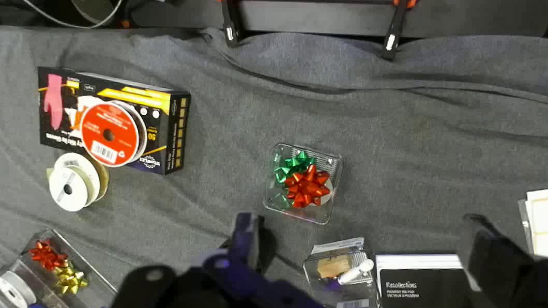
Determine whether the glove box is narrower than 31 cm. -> yep
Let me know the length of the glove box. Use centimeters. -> 24.2 cm
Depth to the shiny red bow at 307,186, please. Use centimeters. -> 56.3 cm
